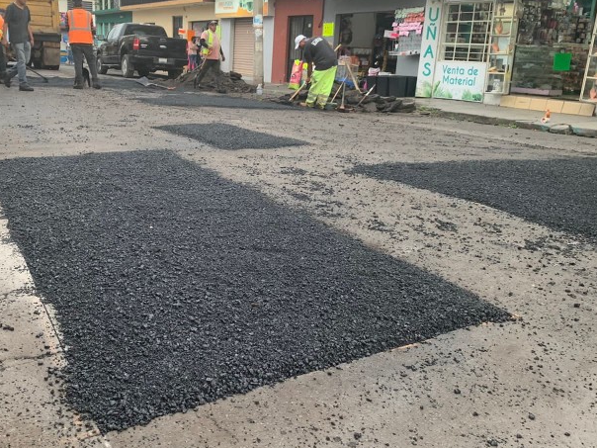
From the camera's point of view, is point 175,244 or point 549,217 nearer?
point 175,244

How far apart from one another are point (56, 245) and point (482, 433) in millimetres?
2631

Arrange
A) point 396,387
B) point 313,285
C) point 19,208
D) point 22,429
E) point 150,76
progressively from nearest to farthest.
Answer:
point 22,429, point 396,387, point 313,285, point 19,208, point 150,76

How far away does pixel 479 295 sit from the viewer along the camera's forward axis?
3.39 m

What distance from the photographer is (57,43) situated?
67.3 ft

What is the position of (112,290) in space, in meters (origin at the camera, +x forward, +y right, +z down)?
(2.97, -0.97, 0.35)

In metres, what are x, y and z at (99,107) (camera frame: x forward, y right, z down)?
(10.63, -3.74, -2.19)

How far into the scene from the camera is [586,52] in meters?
15.2

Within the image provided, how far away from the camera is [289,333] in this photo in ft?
8.93

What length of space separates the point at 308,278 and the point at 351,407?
1.11 m

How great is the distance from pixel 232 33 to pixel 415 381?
26540 mm

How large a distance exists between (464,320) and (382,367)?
0.66 metres

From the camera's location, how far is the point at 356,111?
1336cm

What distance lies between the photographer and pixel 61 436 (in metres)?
2.00

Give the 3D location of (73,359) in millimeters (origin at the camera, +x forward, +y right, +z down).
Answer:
(2399, -952, 573)

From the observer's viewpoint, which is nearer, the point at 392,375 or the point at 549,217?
the point at 392,375

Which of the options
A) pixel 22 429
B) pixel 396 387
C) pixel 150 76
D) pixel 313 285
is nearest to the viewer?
pixel 22 429

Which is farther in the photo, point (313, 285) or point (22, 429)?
point (313, 285)

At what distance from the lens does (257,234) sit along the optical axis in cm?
396

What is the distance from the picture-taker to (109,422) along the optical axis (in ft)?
6.72

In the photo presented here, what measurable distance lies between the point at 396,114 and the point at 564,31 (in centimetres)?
531

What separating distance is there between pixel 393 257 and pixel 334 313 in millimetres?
1008

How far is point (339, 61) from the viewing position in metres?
16.5
